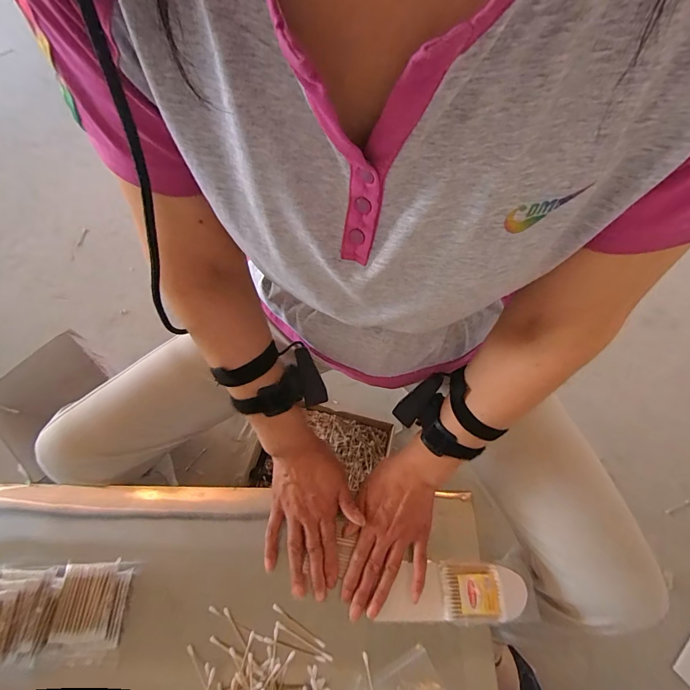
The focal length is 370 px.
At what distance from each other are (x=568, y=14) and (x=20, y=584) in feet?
2.002

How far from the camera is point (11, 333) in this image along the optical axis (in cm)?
109.2

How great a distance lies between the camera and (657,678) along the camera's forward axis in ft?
2.522

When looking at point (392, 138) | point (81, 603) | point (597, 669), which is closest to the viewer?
point (392, 138)

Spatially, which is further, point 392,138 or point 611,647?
point 611,647

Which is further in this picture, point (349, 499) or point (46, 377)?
point (46, 377)

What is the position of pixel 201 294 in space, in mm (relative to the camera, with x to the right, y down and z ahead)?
(-128, -45, 329)

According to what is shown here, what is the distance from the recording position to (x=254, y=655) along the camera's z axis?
40.7 cm

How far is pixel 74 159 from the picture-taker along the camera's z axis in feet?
4.649

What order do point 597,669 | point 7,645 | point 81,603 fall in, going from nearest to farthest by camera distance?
point 7,645 → point 81,603 → point 597,669

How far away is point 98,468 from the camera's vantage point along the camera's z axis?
49.0cm

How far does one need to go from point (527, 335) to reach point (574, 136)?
0.175m

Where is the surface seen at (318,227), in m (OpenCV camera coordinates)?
(-0.016, -0.072, 0.225)

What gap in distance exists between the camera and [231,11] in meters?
0.157

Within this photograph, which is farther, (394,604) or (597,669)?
(597,669)

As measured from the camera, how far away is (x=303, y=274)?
0.860ft

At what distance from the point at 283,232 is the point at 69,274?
1.292 m

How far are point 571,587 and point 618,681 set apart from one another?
0.610m

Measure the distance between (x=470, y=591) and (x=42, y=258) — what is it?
4.899 ft

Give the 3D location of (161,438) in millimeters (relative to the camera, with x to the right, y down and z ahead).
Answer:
(-251, 128, 507)

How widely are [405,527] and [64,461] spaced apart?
0.445 meters

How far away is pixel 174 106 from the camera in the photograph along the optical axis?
193 millimetres

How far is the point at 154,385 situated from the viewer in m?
0.502
